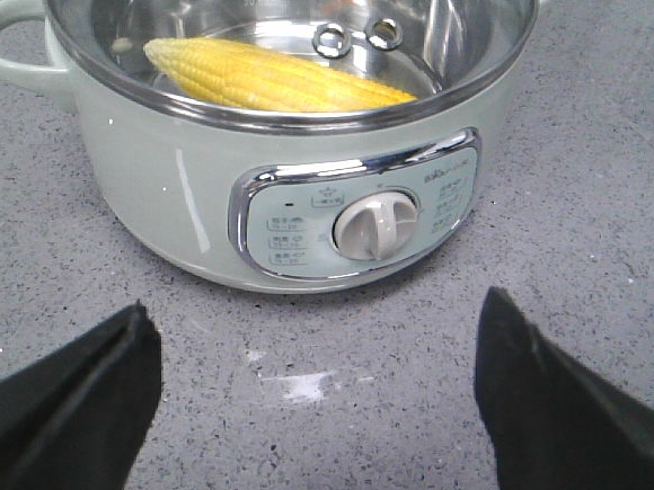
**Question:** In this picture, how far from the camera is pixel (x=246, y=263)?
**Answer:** The depth is 26.0 cm.

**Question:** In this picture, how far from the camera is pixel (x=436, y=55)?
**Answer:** The depth is 35.7 cm.

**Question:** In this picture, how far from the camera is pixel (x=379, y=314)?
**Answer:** The depth is 31.2 cm.

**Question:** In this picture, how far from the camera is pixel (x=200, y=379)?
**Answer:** The depth is 28.7 cm.

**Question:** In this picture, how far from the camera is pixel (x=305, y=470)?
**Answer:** The depth is 26.2 cm.

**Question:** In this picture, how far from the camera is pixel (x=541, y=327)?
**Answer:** The depth is 31.1 cm.

